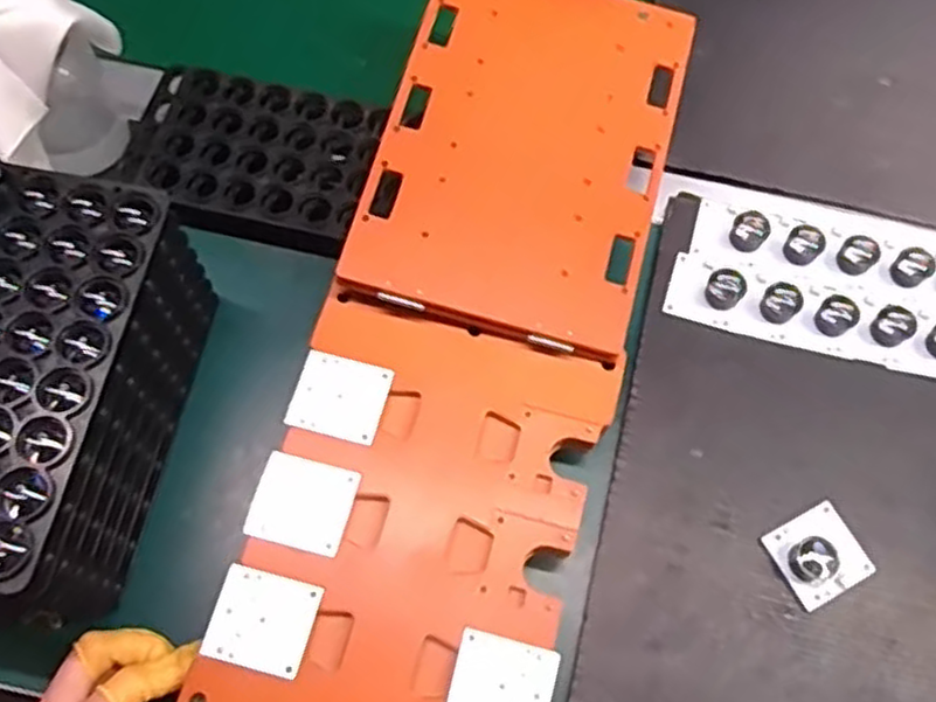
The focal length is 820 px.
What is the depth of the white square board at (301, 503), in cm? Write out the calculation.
Opposite edges: (255, 491), (349, 517)
Actual size ≈ 4.9 cm
Size in pixels = √((349 - 255)² + (517 - 491)²) = 98 px
Distance = focal length × actual size / size in pixels = 820 × 4.9 / 98 = 41.0 cm
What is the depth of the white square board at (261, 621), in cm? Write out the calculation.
Opposite edges: (214, 608), (309, 635)
Actual size ≈ 4.8 cm
Size in pixels = √((309 - 214)² + (635 - 608)²) = 99 px
Distance = focal length × actual size / size in pixels = 820 × 4.8 / 99 = 39.8 cm
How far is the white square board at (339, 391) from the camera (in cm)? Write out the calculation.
Opposite edges: (295, 387), (383, 410)
Actual size ≈ 4.9 cm
Size in pixels = √((383 - 295)² + (410 - 387)²) = 91 px
Distance = focal length × actual size / size in pixels = 820 × 4.9 / 91 = 44.2 cm
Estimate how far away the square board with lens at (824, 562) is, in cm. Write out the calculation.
Opposite edges: (793, 518), (842, 595)
Actual size ≈ 4.9 cm
Size in pixels = √((842 - 793)² + (595 - 518)²) = 91 px
Distance = focal length × actual size / size in pixels = 820 × 4.9 / 91 = 44.2 cm
